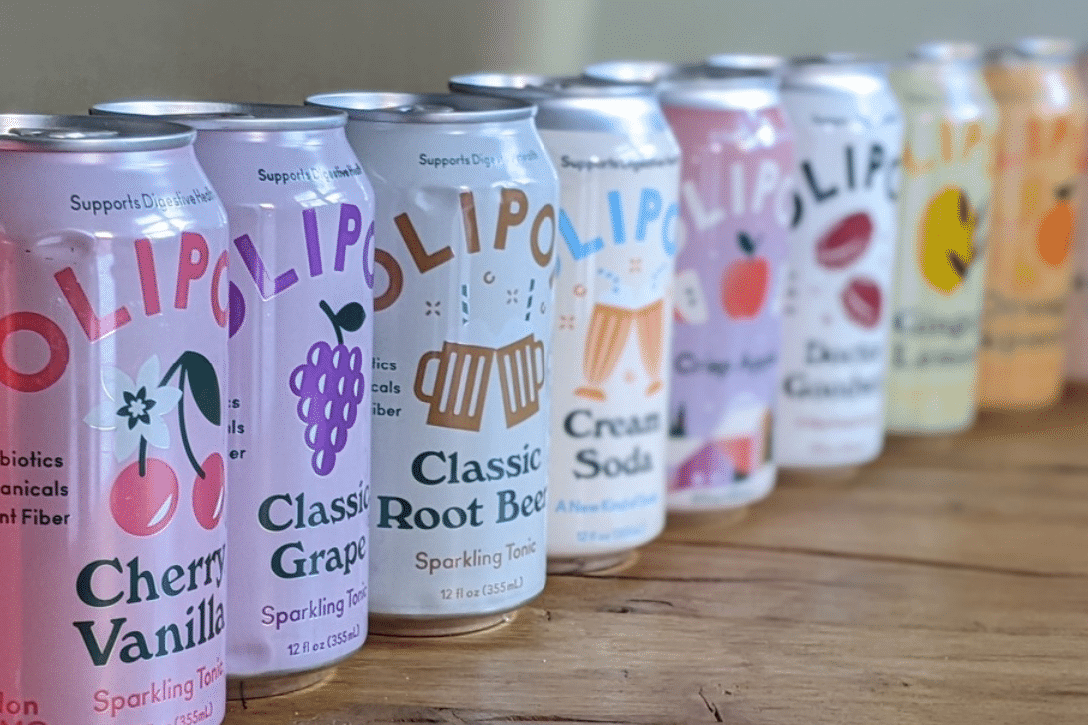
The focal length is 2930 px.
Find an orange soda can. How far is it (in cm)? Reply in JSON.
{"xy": [1032, 223], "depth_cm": 91.5}
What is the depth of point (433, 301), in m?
0.666
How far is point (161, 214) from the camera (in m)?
0.583
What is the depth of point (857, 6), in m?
1.093
